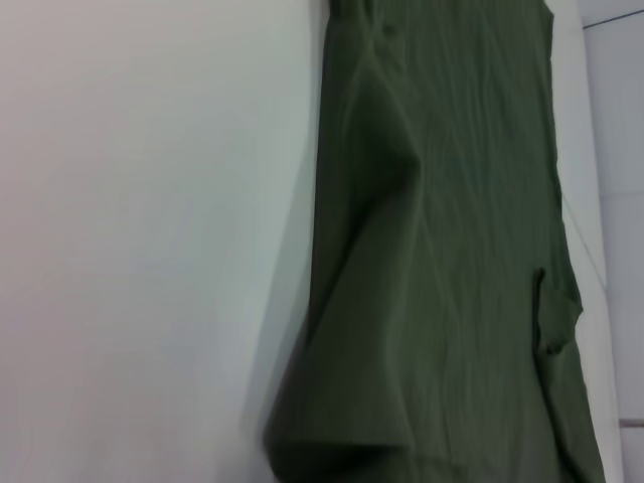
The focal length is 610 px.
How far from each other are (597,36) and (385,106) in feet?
3.680

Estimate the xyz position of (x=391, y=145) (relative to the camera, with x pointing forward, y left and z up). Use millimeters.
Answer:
(249, -31, 41)

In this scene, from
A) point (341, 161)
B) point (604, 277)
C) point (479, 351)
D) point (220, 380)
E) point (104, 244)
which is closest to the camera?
point (104, 244)

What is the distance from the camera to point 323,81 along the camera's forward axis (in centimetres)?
24.7

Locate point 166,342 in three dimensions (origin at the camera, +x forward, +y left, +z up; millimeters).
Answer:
(154, 37, -24)

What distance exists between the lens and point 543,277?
0.541m

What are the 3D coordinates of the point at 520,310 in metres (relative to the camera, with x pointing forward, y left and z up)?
(0.463, -0.154, -0.049)

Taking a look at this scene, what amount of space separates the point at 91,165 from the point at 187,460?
2.99 inches

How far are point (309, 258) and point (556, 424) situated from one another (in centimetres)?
35.8

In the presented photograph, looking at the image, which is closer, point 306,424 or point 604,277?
point 306,424

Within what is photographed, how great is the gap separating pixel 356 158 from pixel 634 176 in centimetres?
96.6

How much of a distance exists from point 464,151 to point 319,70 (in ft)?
0.578

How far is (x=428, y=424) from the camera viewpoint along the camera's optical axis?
27.6 centimetres

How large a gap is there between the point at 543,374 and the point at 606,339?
0.496 meters

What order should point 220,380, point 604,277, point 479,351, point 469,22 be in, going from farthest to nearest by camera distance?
point 604,277 > point 469,22 > point 479,351 > point 220,380

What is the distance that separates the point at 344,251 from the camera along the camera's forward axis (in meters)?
0.235

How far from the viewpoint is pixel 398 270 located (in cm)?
22.7

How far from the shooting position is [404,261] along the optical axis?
23.0cm

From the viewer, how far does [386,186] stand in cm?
24.7

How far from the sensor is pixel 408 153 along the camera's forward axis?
248mm

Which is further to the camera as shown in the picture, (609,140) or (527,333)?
(609,140)

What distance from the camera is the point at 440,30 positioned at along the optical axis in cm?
38.7

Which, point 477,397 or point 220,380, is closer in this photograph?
point 220,380
